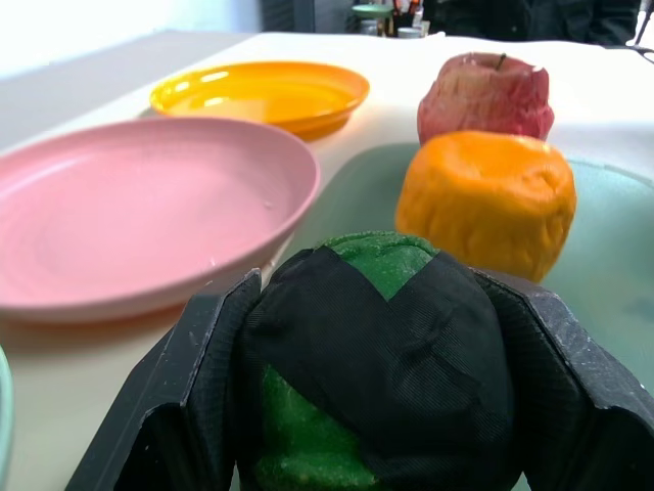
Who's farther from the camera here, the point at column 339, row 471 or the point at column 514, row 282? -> The point at column 514, row 282
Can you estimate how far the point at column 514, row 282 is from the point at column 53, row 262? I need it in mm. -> Approx. 194 mm
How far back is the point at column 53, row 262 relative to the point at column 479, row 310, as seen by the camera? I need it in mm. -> Approx. 115 mm
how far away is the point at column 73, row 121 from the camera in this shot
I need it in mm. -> Approx. 355 mm
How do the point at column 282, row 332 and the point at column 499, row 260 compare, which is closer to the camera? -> The point at column 282, row 332
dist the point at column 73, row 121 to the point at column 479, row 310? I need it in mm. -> Approx. 402 mm
